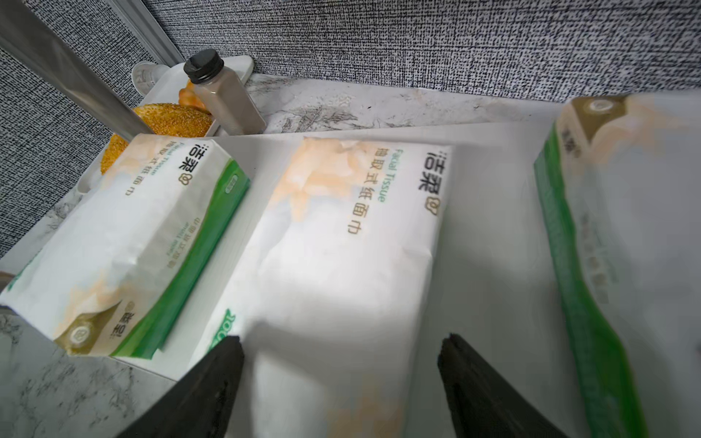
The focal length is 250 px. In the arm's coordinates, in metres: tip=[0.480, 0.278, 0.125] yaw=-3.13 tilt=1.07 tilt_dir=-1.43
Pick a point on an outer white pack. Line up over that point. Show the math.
Outer white pack: pixel (322, 300)
Where the gripper would land: (342, 352)
Gap right in the image: about -0.006 m
Gap up in the image: about 0.016 m
Image right, in the arm's axes = (cos(yaw), sin(yaw)) = (cos(-3.13), sin(-3.13)) = (-1.000, -0.012)
Image up, in the arm's axes = (-sin(yaw), cos(yaw)) = (0.012, -1.000)
Move = gap right * image right + gap up * image up = -0.006 * (-1.000, -0.012) + 0.016 * (0.012, -1.000) = (0.006, -0.016) m
Target = tip + move = (0.480, 0.278) + (0.006, -0.016) = (0.486, 0.262) m
Distance to move = sqrt(0.006^2 + (-0.016)^2) = 0.017 m
Lined up to begin with (within 0.02 m)? 0.017 < 0.02, so yes
